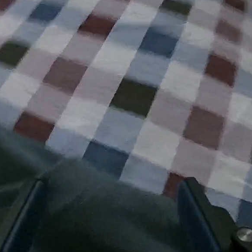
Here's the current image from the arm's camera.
**Answer this for the image: point column 190, row 90 closer to the camera than point column 37, row 170? (yes/no)**
no

**Looking at this photo, what's the depth of the checked bedsheet near column 183, row 72?**
184 mm

**Which is closer to where the photo was taken from, point column 220, row 168 or point column 32, row 224?**
point column 32, row 224

**How far away from the viewer does point column 148, row 123 sit?**
165 mm

